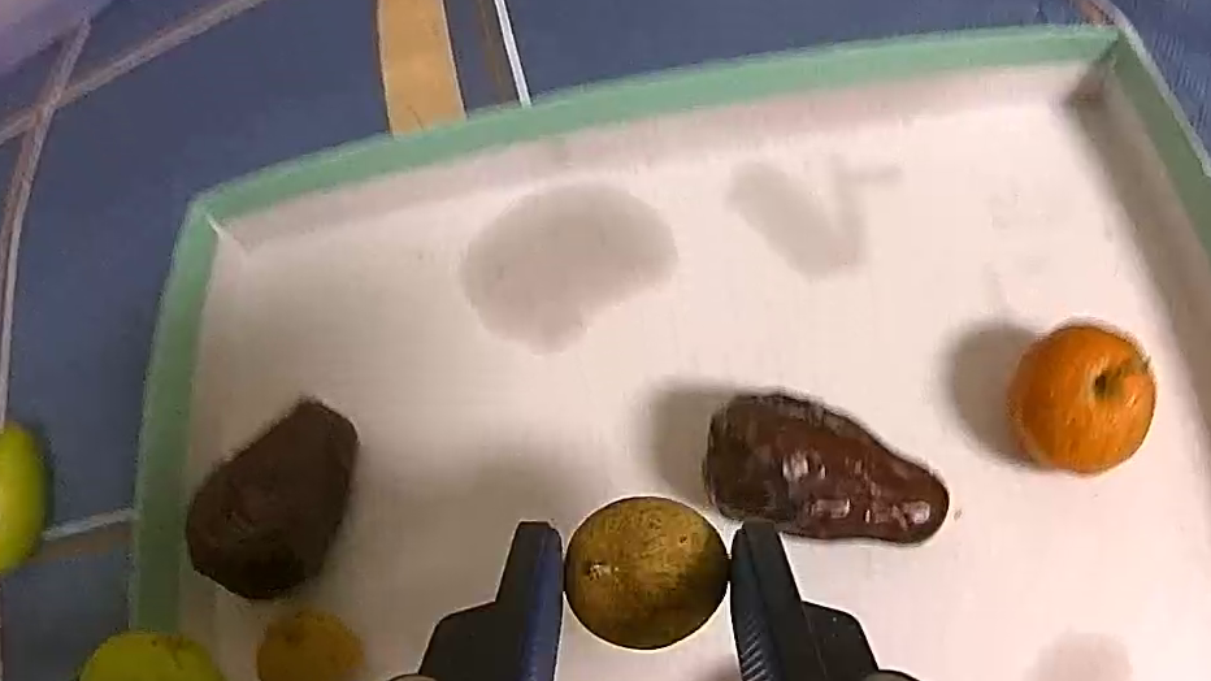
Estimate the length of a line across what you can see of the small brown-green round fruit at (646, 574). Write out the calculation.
Real span ~ 2.4 cm
Opposite edges: (646, 498), (646, 649)
Span in the image = 649 - 498 = 151 px
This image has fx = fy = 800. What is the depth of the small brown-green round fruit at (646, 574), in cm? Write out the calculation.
Depth = focal length * real span / span in the image = 800 * 2.4 / 151 = 12.7 cm
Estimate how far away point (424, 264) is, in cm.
22.8
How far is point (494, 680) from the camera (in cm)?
8.3
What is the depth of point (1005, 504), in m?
0.173
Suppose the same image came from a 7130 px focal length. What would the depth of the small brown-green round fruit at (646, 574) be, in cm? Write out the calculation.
Depth = focal length * real span / span in the image = 7130 * 2.4 / 151 = 113.3 cm
